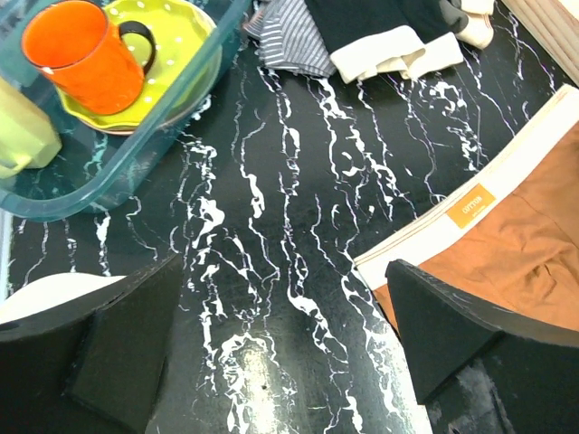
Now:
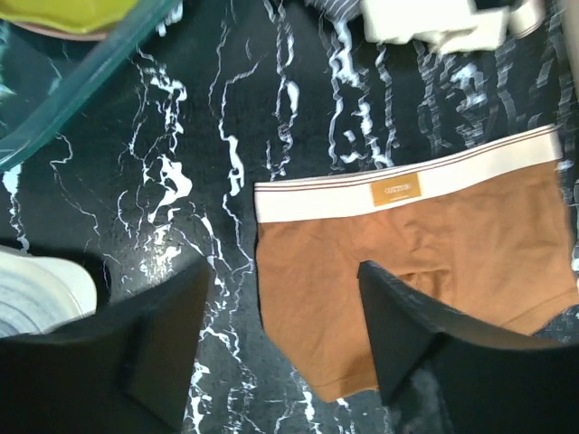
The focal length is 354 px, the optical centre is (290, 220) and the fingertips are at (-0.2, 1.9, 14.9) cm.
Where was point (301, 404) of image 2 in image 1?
[347, 411]
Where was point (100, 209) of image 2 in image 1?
[159, 243]
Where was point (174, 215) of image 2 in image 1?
[212, 240]
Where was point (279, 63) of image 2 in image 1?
[281, 117]
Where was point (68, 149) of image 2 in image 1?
[137, 204]
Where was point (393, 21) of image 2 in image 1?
[357, 61]
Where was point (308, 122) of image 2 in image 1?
[310, 152]
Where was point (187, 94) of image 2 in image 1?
[217, 152]
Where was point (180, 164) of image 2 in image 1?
[214, 201]
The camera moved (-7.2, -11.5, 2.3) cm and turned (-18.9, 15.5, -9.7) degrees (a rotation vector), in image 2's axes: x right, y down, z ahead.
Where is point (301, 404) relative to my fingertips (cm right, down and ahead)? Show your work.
In image 1: (347, 411)
Lens distortion: small
With the camera's turn undone = (347, 411) rotated by (18.9, -15.5, 9.7) degrees = (229, 278)
Shift in y = 278 − 404 = -126 px
Pixels from centre = 278 − 220 = 58 px
Depth = (focal length × move down − pixels from centre × move ahead) / shift = (354 × (-11.5) − 58 × 2.3) / (-126) = (-4071 − 133.4) / (-126) = -4204.4 / (-126) = 33.4 cm
Right of the camera ≈ 1.0 cm
Down from the camera ≈ 17.6 cm
From the fingertips = (right, down, depth) − fingertips = (1.0, 17.6, 33.4) − (-0.2, 1.9, 14.9) = (1.2, 15.7, 18.5) cm
Between the fingers? no
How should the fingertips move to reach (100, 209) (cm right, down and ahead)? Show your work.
In image 1: (159, 243)
Lens distortion: small
With the camera's turn undone = (159, 243) rotated by (18.9, -15.5, 9.7) degrees = (32, 80)
Shift in y = 80 − 209 = -129 px
Pixels from centre = 80 − 220 = -140 px
Depth = (focal length × move down − pixels from centre × move ahead) / shift = (354 × (-11.5) − (-140) × 2.3) / (-129) = (-4071 − (-322)) / (-129) = -3749 / (-129) = 29.1 cm
Right of the camera ≈ -15.8 cm
Down from the camera ≈ -0.9 cm
From the fingertips = (right, down, depth) − fingertips = (-15.8, -0.9, 29.1) − (-0.2, 1.9, 14.9) = (-15.6, -2.8, 14.2) cm
Between the fingers? no
